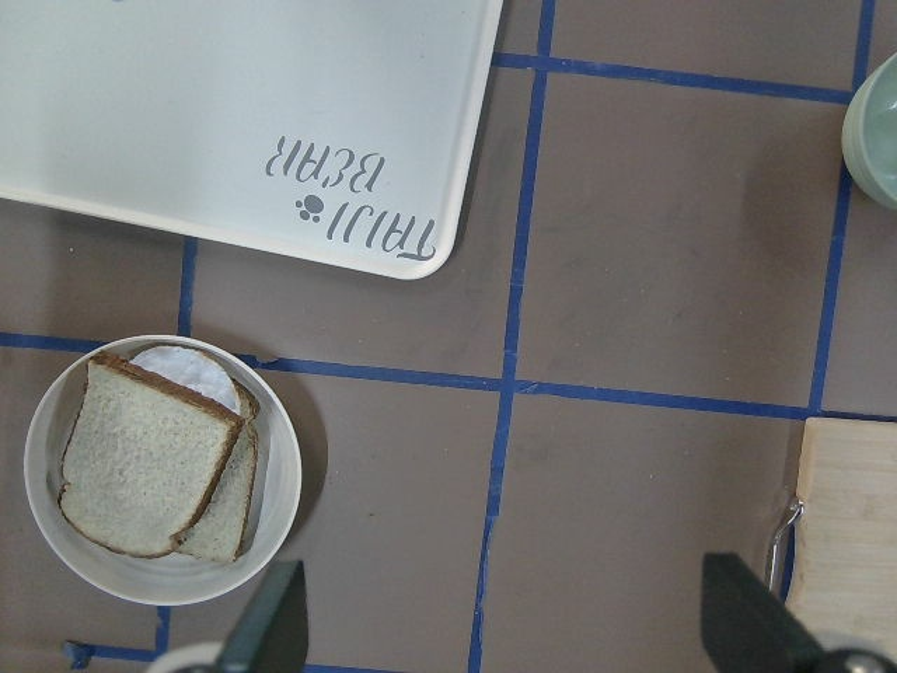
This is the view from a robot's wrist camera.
The span of the plate at pixel (175, 578) from edge to edge is 0.20 m.
The true width of the bread at pixel (150, 442) is 0.11 m.
